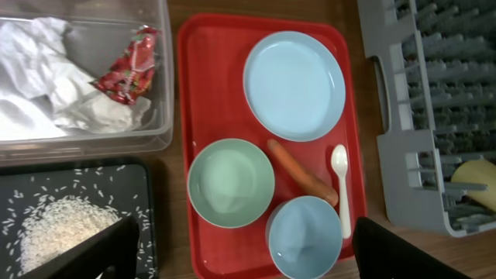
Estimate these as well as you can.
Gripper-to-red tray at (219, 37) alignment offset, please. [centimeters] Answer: left by 4.6, up by 4.3
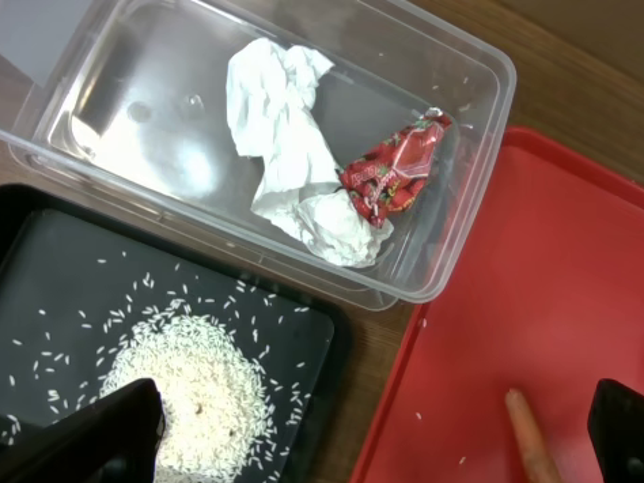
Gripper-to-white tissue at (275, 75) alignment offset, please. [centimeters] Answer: left by 8.0, up by 4.1
